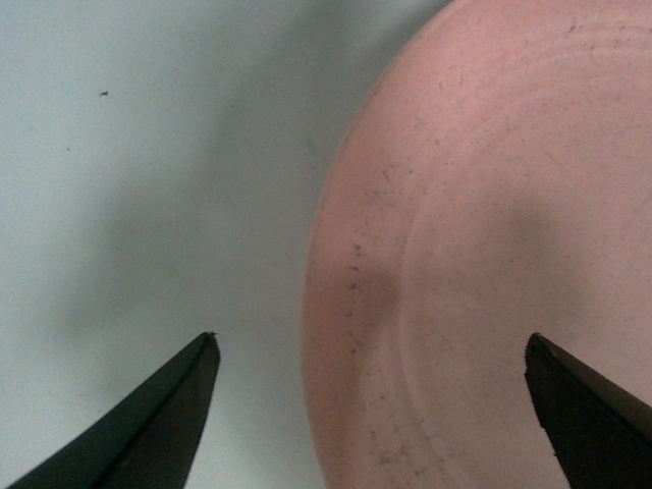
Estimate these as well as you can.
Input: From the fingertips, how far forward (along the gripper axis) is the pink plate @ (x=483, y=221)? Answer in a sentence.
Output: The pink plate is 1.7 inches ahead.
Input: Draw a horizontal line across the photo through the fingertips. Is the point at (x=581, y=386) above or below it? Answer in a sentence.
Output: The point at (x=581, y=386) appears below the fingertips in the photo.
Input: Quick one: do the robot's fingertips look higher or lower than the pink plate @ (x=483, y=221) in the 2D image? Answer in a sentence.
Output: In the 2D image, the robot's fingertips appear lower than the pink plate @ (x=483, y=221).
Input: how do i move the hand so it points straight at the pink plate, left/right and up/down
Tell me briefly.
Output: Roughly 1.7 inches to the right and 0.4 inches up.
